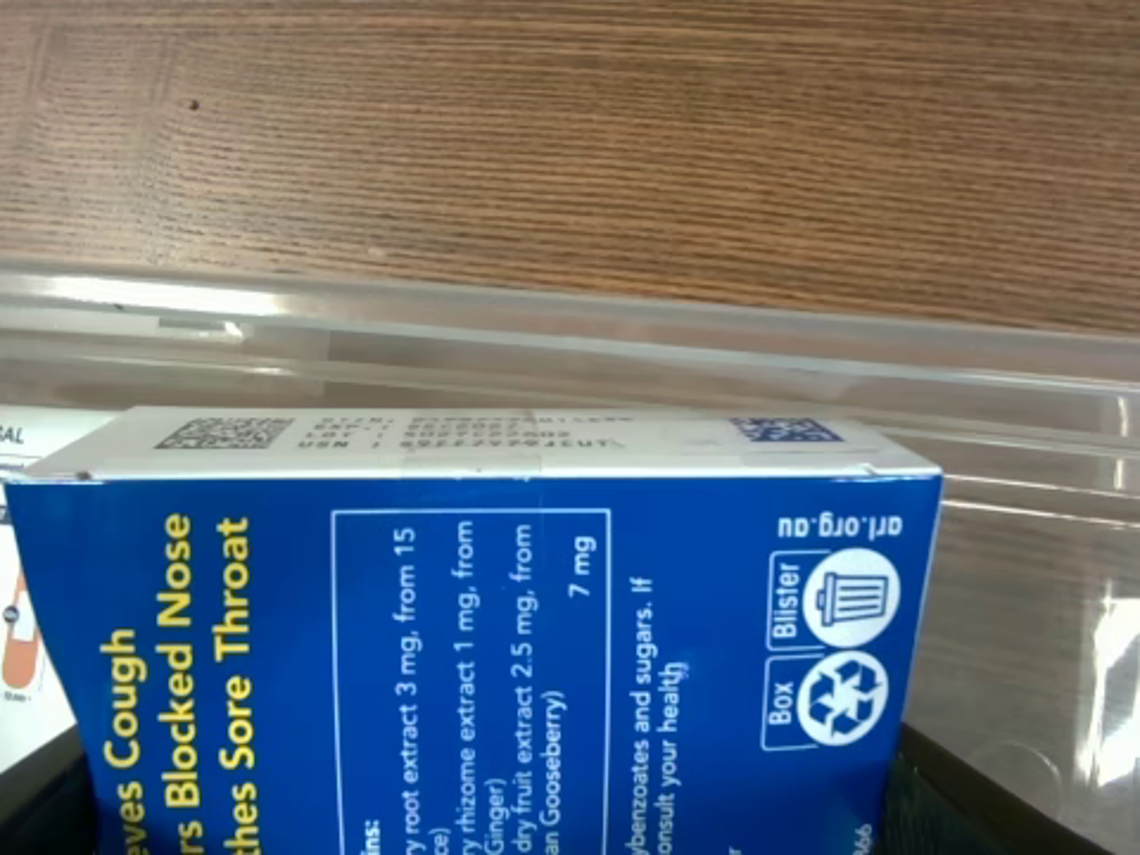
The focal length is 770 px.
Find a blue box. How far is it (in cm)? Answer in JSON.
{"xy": [476, 630], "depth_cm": 6.4}
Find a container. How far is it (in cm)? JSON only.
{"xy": [1098, 685], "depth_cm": 15.1}
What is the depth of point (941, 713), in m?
0.154
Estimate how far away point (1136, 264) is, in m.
0.160
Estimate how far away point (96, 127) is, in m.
0.195
